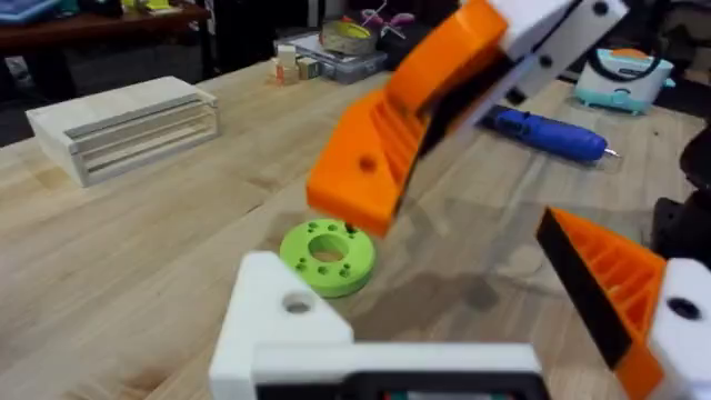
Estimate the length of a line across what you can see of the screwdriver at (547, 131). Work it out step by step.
Real span ≈ 4.6 cm
Endpoints: (542, 150), (551, 119)
Apparent span = sqrt((551 - 542)^2 + (150 - 119)^2) = 32 px
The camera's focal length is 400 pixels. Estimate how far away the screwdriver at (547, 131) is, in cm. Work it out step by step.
Depth = focal length * real span / apparent span = 400 * 4.6 / 32 = 57.5 cm
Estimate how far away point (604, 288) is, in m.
0.13
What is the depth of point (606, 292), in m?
0.12
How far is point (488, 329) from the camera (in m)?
0.34
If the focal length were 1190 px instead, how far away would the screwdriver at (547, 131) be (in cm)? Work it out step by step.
Depth = focal length * real span / apparent span = 1190 * 4.6 / 32 = 171.1 cm
